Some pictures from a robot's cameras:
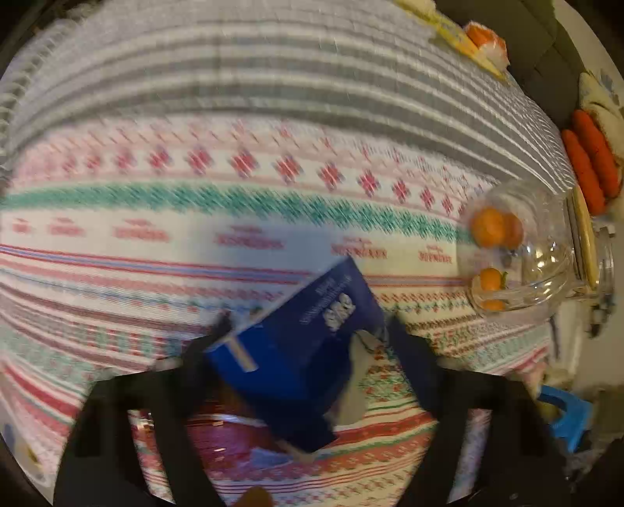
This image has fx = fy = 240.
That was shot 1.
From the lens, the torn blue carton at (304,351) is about 8.2 cm away.
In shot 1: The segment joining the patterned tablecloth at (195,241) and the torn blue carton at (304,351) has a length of 8.7 cm.
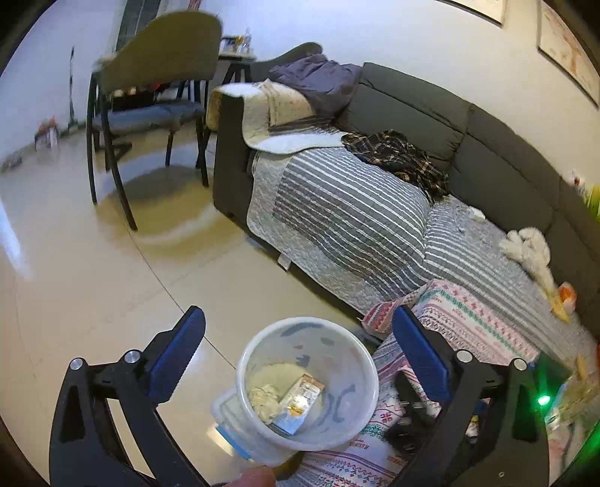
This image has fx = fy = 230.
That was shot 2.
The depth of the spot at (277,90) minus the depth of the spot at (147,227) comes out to -14.7 cm.
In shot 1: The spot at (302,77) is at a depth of 13.4 cm.
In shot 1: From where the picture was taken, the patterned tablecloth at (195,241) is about 12.4 cm away.
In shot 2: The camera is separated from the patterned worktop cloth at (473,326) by 35.2 cm.
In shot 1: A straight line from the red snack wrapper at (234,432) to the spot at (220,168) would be 16.0 cm long.
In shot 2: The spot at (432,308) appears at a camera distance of 38.0 cm.
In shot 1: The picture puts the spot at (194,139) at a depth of 12.5 cm.
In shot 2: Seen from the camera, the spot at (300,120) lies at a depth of 77.1 cm.
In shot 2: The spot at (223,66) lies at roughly 126.1 cm from the camera.
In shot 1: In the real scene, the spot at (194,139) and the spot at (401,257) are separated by 15.9 cm, point to point.
